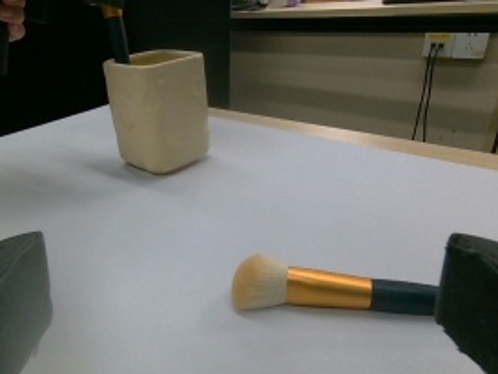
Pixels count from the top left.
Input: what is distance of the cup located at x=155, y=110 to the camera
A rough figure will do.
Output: 37 cm
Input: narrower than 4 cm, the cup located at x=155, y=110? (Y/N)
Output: N
